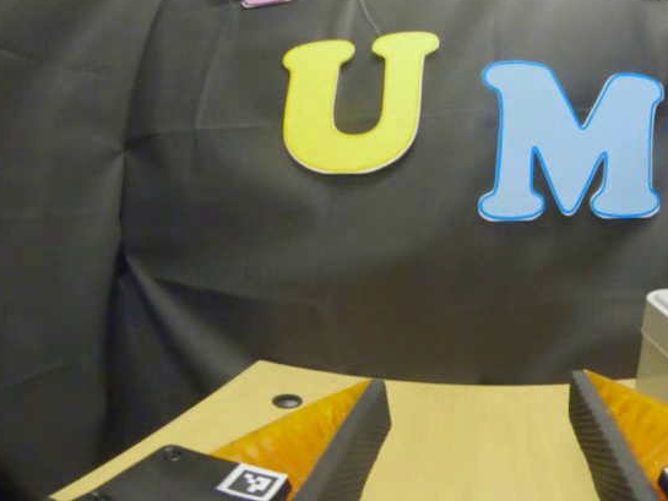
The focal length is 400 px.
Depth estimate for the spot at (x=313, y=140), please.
Maybe 73.0 cm.

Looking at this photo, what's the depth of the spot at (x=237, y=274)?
84.5 cm, roughly.

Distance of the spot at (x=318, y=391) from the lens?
It's 74.8 cm away.

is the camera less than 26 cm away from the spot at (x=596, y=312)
No

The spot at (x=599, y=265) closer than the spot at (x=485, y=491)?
No

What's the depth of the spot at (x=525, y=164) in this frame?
The spot at (x=525, y=164) sits about 58.7 cm away.

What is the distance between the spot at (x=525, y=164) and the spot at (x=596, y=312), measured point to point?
Approximately 34.5 cm.

